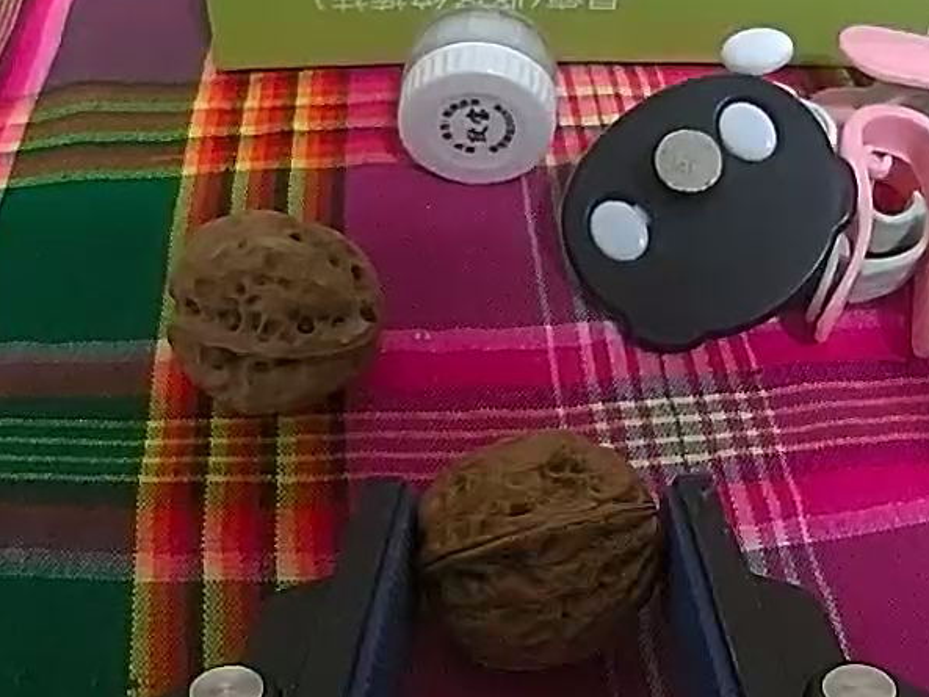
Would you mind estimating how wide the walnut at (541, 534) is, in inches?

1.1 inches.

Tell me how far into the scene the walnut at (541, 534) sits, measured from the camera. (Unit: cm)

10.4 centimetres.

